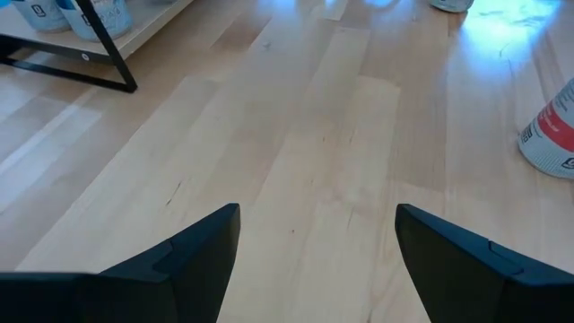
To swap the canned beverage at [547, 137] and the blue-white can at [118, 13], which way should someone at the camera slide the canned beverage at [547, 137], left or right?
Left.
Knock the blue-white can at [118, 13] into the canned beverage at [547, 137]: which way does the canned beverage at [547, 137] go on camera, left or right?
Right.
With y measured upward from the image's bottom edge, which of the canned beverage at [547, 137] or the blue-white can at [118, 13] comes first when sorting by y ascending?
The canned beverage.
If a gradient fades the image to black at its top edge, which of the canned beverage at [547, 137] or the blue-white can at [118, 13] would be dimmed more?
The blue-white can.
